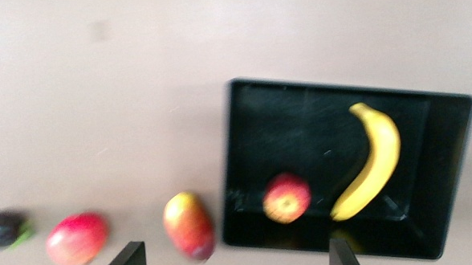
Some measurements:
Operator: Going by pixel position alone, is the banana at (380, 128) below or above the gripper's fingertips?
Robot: In the image, the banana at (380, 128) is above the gripper's fingertips.
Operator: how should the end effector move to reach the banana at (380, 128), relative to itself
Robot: It needs 19.0cm to the right, 3.8cm up and 30.2cm forward.
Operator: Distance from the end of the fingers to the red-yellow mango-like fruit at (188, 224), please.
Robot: Roughly 35.2cm.
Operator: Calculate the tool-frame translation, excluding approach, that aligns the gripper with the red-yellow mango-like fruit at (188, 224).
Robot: Aligning the claw with the red-yellow mango-like fruit at (188, 224) in the gripper frame takes 10.3cm to the left and 11.6cm down.
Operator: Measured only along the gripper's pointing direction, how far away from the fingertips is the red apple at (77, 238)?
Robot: Estimated 30.3cm.
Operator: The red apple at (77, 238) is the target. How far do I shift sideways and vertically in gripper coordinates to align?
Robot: The alignment correction needed for the red apple at (77, 238) in the end effector's frame is 27.2cm to the left and 13.4cm down.
